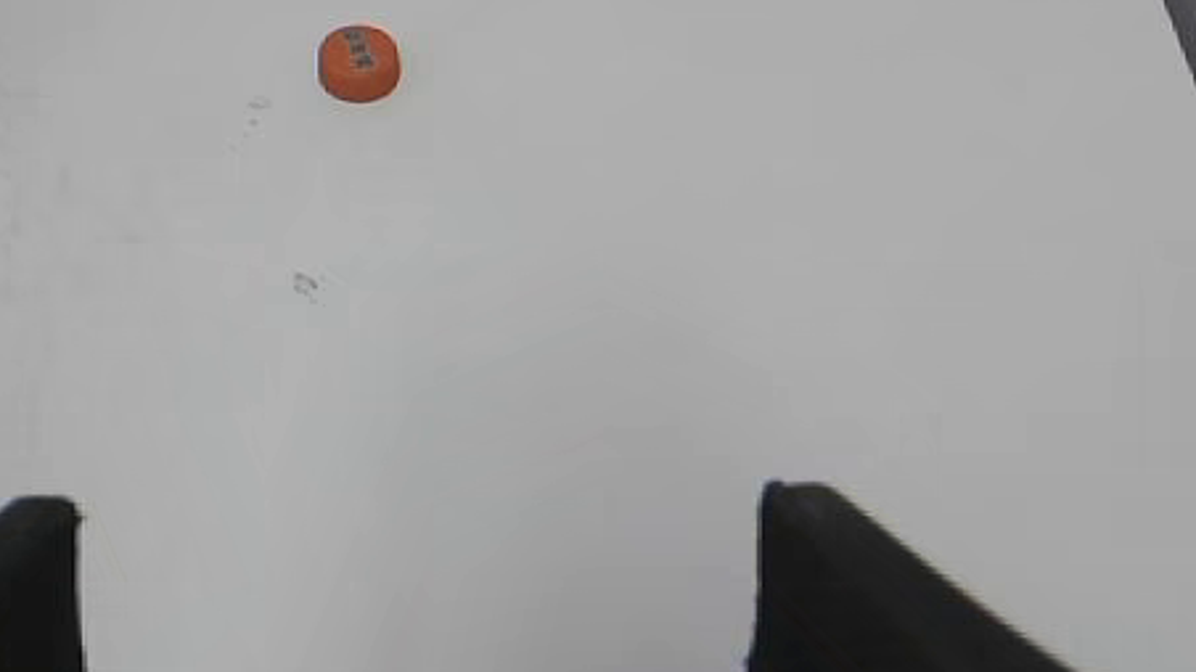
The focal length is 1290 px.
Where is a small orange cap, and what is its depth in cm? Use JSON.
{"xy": [361, 54], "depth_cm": 46.0}
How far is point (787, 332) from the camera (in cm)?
41.1
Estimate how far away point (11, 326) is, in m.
0.40
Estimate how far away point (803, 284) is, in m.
0.42
